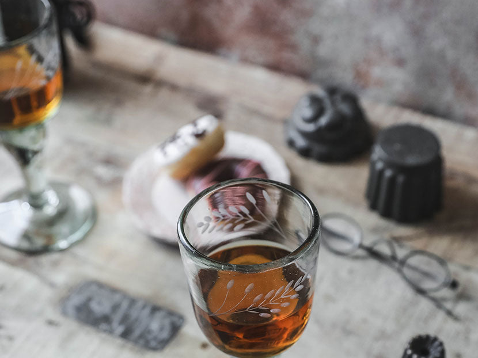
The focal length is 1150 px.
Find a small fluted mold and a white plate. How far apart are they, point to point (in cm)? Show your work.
Small fluted mold: at (405, 173), depth: about 81.6 cm
White plate: at (173, 194), depth: about 84.6 cm
Gap in the image plane: about 16.8 cm
Depth gap = 84.6 - 81.6 = 3.0 cm
Distance = sqrt(gap in the image plane^2 + depth gap^2) = sqrt(16.8^2 + 3.0^2) = 17.1 cm
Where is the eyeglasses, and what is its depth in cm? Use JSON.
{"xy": [387, 254], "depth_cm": 82.0}
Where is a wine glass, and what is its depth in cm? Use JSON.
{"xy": [254, 316], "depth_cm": 63.7}
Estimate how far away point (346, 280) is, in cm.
80.2
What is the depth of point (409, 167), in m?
0.811
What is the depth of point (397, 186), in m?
0.818
